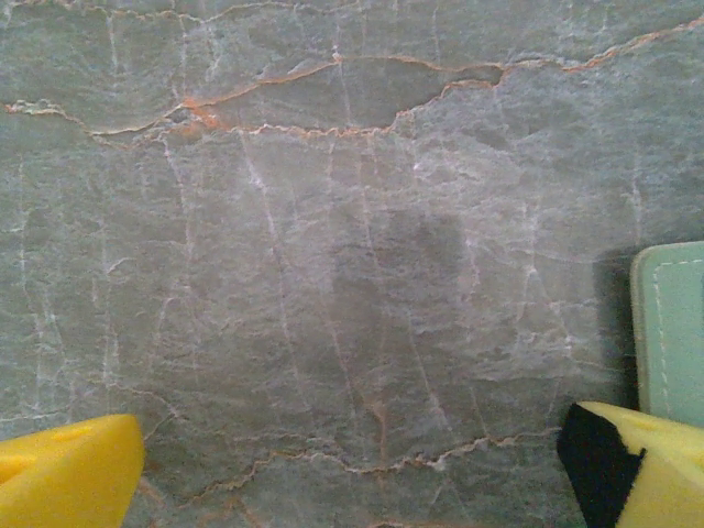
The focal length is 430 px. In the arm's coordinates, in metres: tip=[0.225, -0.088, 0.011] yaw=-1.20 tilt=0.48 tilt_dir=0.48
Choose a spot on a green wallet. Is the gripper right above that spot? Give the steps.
Green wallet: at (666, 272)
Spot straight below the gripper: (353, 417)
Offset right in the picture ≈ 0.067 m
Offset up in the picture ≈ 0.032 m
Picture right, in the arm's axes = (cos(yaw), sin(yaw)) = (cos(-1.20), sin(-1.20)) = (0.362, -0.932)
Picture up, in the arm's axes = (-sin(yaw), cos(yaw)) = (0.932, 0.362)
Move = offset right × picture right + offset up × picture up = 0.067 × (0.362, -0.932) + 0.032 × (0.932, 0.362) = (0.054, -0.051) m
Goal = tip + move = (0.225, -0.088) + (0.054, -0.051) = (0.279, -0.139) m
Length of the move = √(0.054² + (-0.051)²) = 0.074 m
Lined up (within 0.02 m)? 0.074 ≥ 0.02, so no
